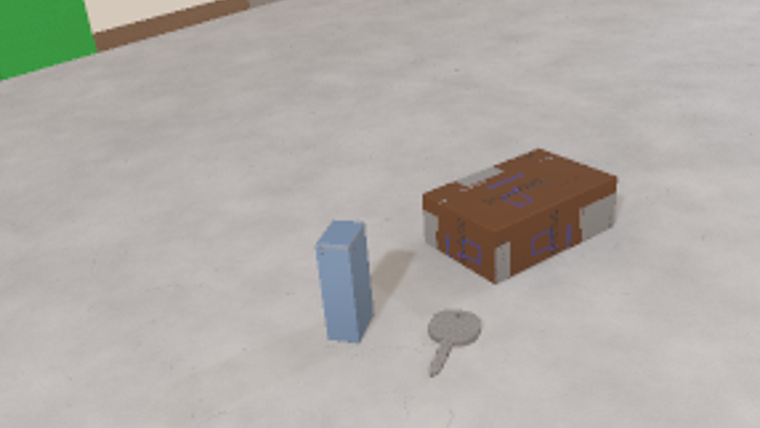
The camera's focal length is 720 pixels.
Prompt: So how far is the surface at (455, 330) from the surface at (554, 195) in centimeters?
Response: 10.4 cm

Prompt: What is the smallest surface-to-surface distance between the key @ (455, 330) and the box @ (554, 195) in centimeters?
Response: 3.1 cm

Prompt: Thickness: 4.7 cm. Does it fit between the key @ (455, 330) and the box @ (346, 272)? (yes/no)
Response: no

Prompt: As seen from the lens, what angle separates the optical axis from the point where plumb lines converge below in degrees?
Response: 63°

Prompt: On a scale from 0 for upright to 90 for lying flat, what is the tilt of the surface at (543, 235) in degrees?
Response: 0°

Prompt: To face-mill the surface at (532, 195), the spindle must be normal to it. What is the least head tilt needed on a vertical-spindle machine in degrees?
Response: 1°

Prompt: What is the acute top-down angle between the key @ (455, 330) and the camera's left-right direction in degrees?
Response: 68°

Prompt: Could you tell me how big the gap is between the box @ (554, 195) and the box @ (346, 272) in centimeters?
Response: 6.5 cm

